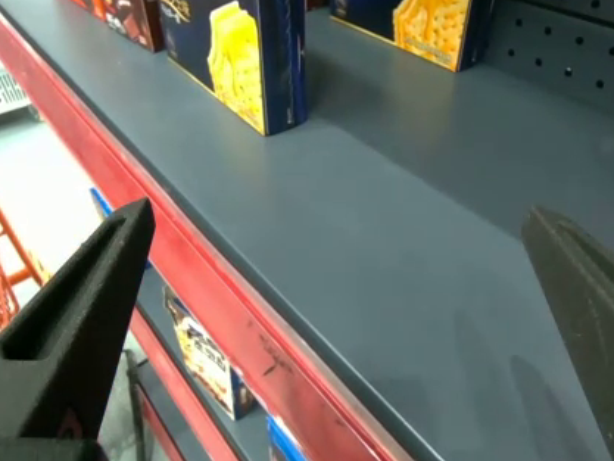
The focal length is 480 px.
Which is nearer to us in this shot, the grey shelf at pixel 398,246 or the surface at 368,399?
the surface at 368,399
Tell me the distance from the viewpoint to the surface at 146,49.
around 0.47 m
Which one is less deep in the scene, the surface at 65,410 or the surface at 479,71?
the surface at 65,410
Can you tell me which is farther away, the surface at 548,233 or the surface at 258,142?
the surface at 258,142
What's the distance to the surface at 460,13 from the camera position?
around 0.40 m
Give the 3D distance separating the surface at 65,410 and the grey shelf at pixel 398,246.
around 0.23 m
